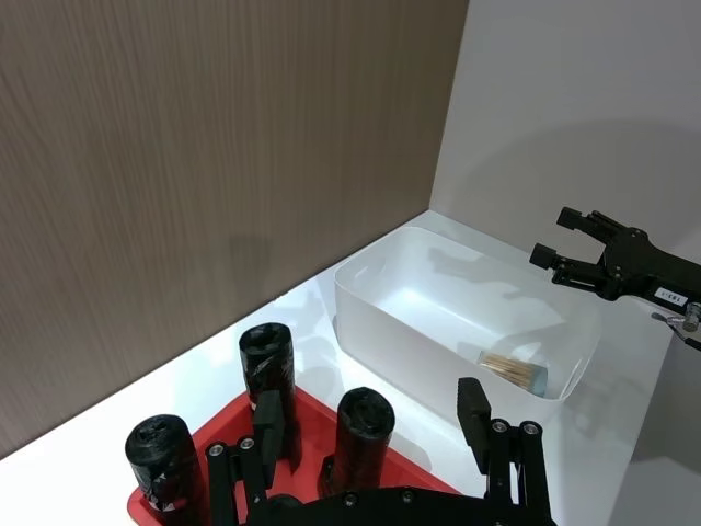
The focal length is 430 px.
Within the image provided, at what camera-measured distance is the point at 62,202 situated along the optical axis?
15.00 inches

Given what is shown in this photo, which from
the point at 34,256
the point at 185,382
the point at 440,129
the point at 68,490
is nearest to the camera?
the point at 34,256

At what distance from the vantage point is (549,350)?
596 mm

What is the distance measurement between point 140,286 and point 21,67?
23.7 cm

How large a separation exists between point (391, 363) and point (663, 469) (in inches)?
14.07

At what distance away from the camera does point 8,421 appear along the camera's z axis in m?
0.43

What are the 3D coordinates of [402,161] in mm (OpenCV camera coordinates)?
(91, -173, 786)

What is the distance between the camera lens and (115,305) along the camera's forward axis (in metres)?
0.47

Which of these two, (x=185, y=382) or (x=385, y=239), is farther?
(x=385, y=239)

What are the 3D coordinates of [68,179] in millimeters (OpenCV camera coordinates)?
(-250, -68, 377)

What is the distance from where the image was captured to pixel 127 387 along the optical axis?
1.732 ft

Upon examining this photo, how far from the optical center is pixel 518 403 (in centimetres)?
42.5

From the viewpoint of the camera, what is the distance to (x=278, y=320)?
640 mm

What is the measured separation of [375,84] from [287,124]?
0.17 m

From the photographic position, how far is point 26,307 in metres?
0.40

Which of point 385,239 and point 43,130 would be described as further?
point 385,239

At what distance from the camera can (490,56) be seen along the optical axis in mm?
741

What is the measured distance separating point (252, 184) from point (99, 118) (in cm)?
19.5

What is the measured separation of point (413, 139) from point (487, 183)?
0.18m

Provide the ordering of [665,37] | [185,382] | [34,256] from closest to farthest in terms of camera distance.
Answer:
[34,256]
[185,382]
[665,37]

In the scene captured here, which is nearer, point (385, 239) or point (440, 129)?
point (385, 239)

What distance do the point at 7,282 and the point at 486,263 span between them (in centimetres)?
54.5

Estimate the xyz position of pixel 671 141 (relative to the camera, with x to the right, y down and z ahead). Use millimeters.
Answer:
(466, -167, 622)
